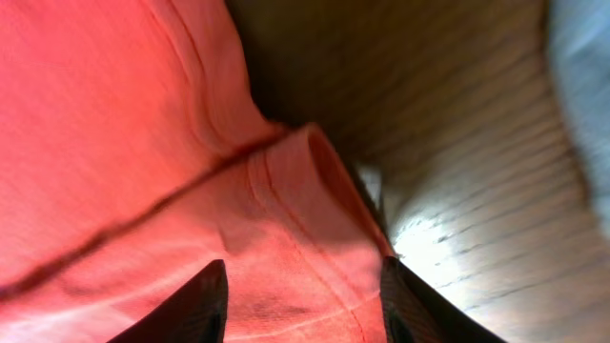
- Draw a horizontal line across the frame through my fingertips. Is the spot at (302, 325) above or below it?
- below
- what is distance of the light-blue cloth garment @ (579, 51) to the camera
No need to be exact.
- 0.06m
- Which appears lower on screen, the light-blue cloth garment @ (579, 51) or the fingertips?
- the fingertips
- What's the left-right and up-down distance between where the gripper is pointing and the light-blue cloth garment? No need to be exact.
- 0.06m right / 0.07m up
